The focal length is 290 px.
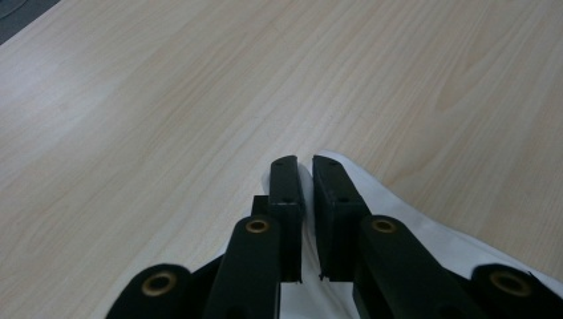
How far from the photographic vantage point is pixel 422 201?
0.20m

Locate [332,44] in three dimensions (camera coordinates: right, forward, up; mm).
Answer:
(46, 253, 101)

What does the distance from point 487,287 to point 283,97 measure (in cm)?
19.8

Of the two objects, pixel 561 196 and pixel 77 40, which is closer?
pixel 561 196

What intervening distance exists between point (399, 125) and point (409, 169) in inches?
1.42

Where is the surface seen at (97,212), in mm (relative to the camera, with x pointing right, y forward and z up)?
(-131, 204, -38)

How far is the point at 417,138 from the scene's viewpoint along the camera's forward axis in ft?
0.72

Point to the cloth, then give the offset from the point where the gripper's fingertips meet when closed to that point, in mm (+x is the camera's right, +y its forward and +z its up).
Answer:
[426, 233], offset (87, 78, -43)

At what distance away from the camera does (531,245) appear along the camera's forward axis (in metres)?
0.19

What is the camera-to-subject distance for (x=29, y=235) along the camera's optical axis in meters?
0.20

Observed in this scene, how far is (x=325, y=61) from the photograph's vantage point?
0.807 ft

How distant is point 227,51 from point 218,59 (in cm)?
1.1

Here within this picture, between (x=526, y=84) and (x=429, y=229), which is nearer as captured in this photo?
(x=429, y=229)

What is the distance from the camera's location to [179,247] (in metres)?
0.19

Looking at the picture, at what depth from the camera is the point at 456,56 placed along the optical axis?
0.807ft

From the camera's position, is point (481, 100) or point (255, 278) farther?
point (481, 100)

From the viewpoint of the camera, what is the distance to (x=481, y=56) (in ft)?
0.81

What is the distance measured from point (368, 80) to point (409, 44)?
0.06 meters
